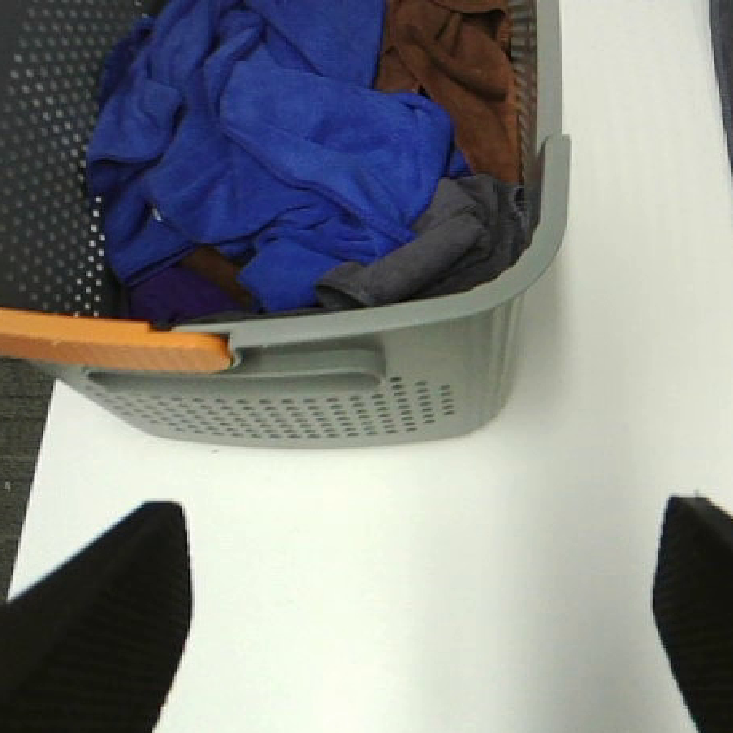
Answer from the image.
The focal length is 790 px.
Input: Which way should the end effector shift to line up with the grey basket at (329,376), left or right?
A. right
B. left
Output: B
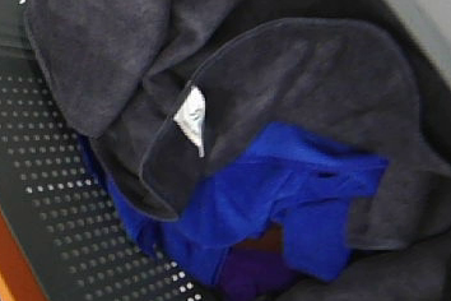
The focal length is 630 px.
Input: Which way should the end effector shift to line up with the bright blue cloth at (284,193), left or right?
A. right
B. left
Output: A
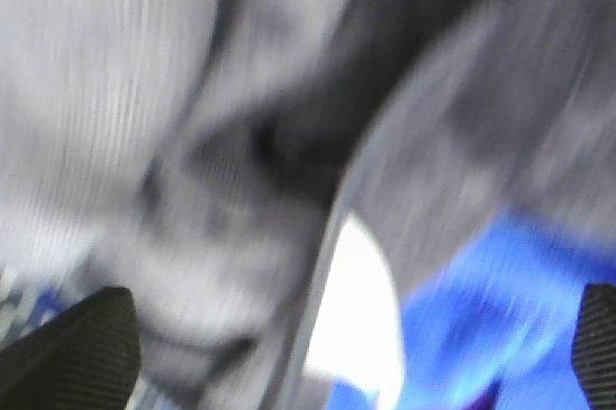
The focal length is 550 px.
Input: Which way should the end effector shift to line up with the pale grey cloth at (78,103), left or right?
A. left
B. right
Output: A
